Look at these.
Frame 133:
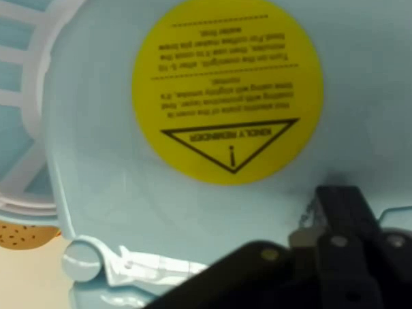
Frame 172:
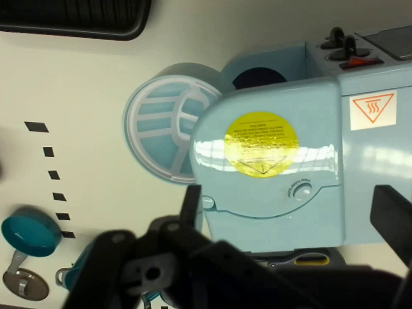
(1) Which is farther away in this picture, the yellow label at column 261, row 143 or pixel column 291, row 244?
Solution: pixel column 291, row 244
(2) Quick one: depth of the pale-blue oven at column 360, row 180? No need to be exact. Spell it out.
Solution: eleven inches
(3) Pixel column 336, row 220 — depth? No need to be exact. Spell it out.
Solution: twelve inches
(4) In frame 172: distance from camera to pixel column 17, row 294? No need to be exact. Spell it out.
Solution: thirty-one inches
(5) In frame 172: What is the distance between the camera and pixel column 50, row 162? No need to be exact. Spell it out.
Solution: twenty-four inches
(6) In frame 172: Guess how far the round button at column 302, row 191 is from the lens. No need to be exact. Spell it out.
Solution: eleven inches
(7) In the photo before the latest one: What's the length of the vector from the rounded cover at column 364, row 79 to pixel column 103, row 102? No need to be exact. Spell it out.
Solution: three inches
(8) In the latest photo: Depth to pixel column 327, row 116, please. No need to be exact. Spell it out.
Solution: ten inches
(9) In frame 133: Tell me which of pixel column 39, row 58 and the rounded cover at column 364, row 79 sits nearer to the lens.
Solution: the rounded cover at column 364, row 79
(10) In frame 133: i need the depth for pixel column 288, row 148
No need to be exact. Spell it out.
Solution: seven inches
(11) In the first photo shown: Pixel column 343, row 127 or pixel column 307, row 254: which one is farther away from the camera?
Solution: pixel column 343, row 127
